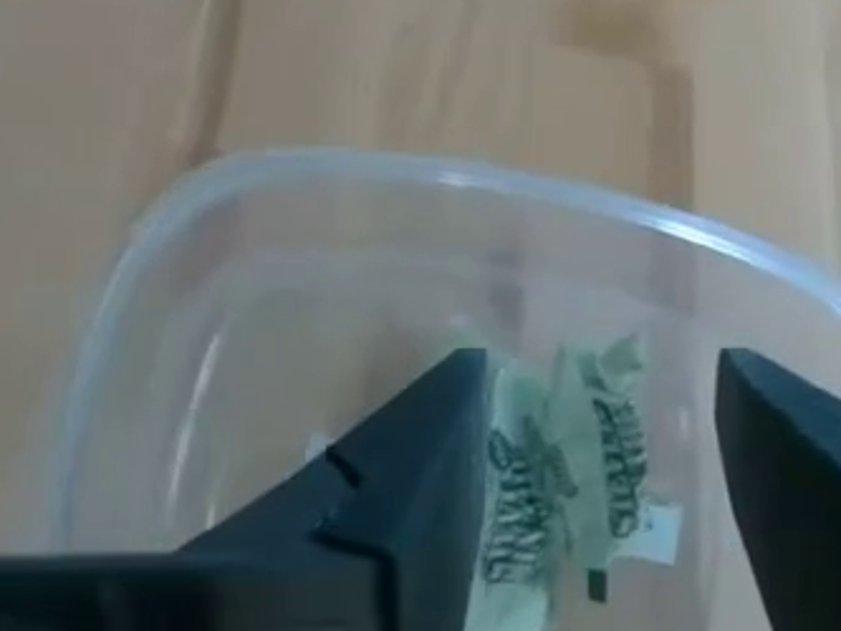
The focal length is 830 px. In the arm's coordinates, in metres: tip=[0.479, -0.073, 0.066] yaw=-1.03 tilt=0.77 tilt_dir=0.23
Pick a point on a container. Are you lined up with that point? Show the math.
Container: pixel (145, 309)
Going straight down, the gripper lands at: (514, 450)
Offset right in the picture ~ -0.072 m
Offset up in the picture ~ 0.026 m
Picture right, in the arm's axes = (cos(yaw), sin(yaw)) = (cos(-1.03), sin(-1.03)) = (0.515, -0.857)
Picture up, in the arm's axes = (-sin(yaw), cos(yaw)) = (0.857, 0.515)
Move = offset right * picture right + offset up * picture up = -0.072 * (0.515, -0.857) + 0.026 * (0.857, 0.515) = (-0.015, 0.075) m
New position = tip + move = (0.479, -0.073) + (-0.015, 0.075) = (0.464, 0.002) m
Distance to move = sqrt((-0.015)**2 + 0.075**2) = 0.076 m
Lined up (within 0.02 m)? 0.076 >= 0.02, so no
